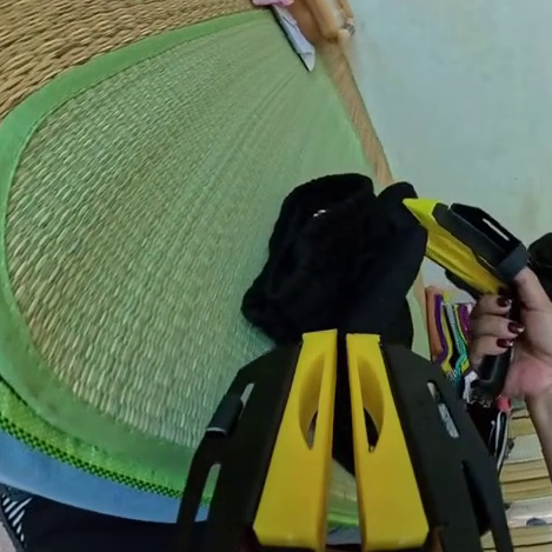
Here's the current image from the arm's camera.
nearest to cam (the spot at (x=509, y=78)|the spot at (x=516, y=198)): The spot at (x=509, y=78)
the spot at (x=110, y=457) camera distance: 12.1 cm
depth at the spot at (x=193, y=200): 22.0 cm
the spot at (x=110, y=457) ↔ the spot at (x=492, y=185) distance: 134.5 cm
